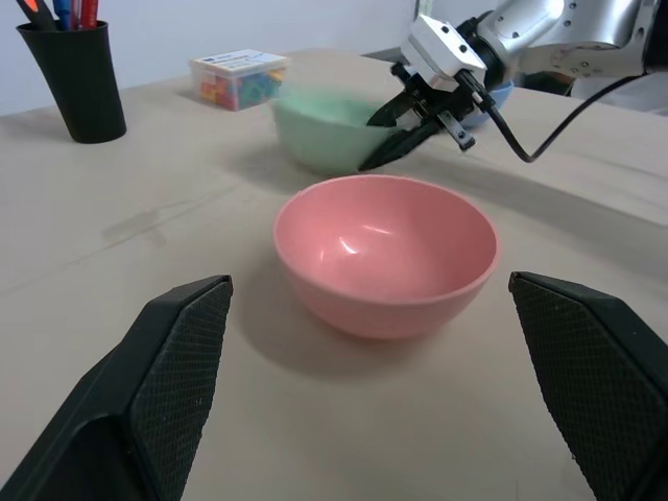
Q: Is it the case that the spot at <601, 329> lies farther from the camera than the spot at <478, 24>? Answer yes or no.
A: No
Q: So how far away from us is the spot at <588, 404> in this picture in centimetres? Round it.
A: 7
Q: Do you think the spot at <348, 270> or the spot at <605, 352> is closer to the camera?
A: spot at <605, 352>
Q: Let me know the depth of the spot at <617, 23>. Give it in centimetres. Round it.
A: 29
